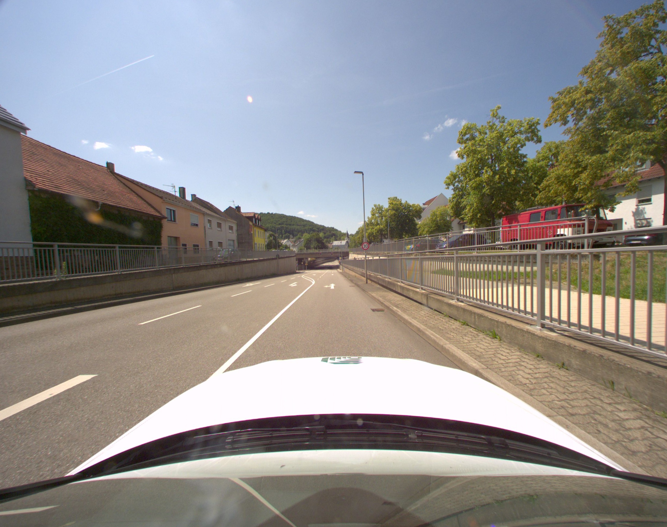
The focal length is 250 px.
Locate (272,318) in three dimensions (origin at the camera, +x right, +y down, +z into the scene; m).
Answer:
(-1.92, 1.62, 7.31)

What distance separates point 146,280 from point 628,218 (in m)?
37.9

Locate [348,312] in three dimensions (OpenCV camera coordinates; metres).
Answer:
(0.31, 1.60, 8.01)

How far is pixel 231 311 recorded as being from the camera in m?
8.62

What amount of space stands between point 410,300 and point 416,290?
925 mm

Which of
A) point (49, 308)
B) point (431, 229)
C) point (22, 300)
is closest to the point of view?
point (22, 300)

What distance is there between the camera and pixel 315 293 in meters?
13.5

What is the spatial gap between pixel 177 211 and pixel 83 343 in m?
26.5

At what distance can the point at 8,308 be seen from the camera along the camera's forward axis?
750cm

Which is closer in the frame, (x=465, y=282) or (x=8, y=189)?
(x=465, y=282)

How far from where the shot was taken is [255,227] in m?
59.4

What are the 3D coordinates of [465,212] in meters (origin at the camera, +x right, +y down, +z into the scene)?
(8.89, -3.44, 17.43)

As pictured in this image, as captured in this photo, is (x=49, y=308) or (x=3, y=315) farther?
(x=49, y=308)

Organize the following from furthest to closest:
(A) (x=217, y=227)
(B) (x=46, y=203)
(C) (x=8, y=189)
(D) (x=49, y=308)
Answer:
1. (A) (x=217, y=227)
2. (B) (x=46, y=203)
3. (C) (x=8, y=189)
4. (D) (x=49, y=308)

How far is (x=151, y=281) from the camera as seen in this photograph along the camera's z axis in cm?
1344

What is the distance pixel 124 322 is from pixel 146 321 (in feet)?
1.74

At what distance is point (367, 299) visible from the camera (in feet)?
36.2

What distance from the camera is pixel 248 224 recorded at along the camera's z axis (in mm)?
56554

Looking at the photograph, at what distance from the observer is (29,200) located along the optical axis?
1343cm

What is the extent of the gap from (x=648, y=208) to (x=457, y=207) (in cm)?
1686

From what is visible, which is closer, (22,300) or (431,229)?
(22,300)

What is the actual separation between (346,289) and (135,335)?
11.4 meters

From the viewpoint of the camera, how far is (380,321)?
6746 mm
